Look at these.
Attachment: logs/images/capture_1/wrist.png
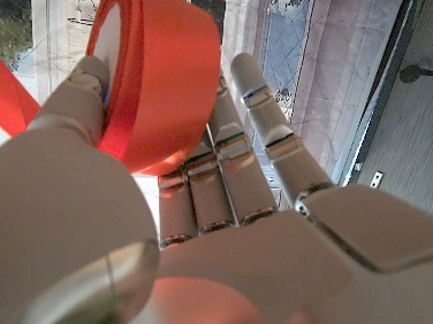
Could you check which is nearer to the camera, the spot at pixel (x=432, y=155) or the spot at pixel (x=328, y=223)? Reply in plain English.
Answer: Pretty sure it's the spot at pixel (x=328, y=223).
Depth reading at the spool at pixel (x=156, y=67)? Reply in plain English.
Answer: Approximately 8.9 cm.
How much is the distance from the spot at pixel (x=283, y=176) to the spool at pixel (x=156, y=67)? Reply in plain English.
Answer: Just about 6.6 cm.
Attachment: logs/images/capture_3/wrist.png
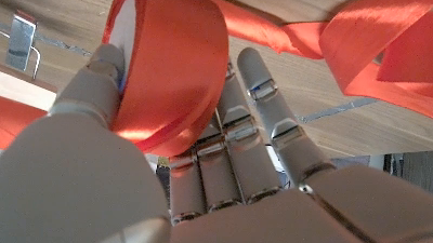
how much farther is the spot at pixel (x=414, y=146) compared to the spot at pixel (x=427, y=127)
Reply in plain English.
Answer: Roughly 7.4 cm.
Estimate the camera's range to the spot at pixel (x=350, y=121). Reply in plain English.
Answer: Somewhere near 40.5 cm.
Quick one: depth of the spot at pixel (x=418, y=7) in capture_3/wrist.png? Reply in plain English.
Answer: Approximately 16.4 cm.
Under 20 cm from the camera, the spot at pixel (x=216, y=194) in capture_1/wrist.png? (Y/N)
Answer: Y
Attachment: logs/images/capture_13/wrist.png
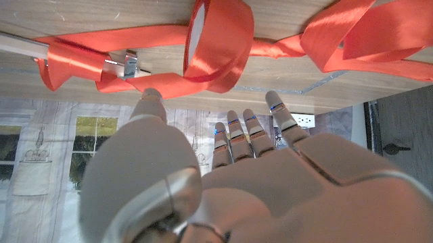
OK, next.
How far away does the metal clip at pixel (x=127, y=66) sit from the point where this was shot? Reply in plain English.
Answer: Its depth is about 26.0 cm.
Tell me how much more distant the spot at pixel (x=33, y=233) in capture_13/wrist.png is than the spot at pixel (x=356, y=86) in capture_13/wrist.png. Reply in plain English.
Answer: I'd say 18.2 cm.
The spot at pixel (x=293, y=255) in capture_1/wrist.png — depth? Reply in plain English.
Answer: 6.6 cm, roughly.
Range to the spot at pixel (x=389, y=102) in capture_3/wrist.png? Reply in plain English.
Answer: Its depth is about 32.0 cm.
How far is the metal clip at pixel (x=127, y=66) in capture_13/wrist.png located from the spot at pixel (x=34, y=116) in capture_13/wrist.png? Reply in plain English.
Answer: Somewhere around 61.2 cm.
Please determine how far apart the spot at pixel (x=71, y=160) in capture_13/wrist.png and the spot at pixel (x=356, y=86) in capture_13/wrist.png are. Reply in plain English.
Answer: My estimate is 89.9 cm.
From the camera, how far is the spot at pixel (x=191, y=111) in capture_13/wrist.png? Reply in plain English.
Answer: About 62.5 cm from the camera.
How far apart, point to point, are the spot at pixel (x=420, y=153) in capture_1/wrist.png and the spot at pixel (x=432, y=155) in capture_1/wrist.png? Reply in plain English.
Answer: It's about 5.1 cm.
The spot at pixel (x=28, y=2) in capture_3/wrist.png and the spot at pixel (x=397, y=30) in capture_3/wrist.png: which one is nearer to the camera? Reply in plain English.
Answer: The spot at pixel (x=397, y=30) in capture_3/wrist.png is in front.
